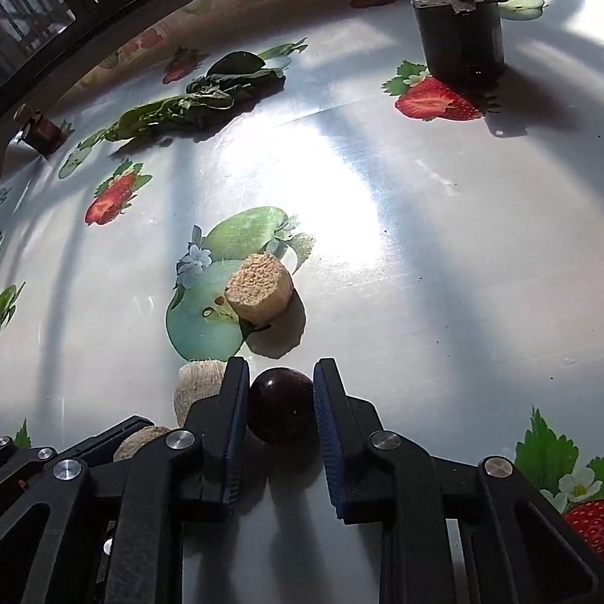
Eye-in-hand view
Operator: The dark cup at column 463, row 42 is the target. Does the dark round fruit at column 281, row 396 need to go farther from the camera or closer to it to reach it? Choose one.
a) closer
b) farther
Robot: b
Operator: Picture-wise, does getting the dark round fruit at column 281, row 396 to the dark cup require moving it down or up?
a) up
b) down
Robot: a
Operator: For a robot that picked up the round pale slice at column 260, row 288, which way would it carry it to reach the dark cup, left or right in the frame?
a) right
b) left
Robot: a
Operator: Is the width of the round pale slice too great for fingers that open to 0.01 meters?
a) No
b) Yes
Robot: b
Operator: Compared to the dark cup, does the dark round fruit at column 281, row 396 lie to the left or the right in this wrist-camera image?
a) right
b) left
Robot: b
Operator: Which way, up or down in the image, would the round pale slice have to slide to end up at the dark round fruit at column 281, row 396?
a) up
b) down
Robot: b
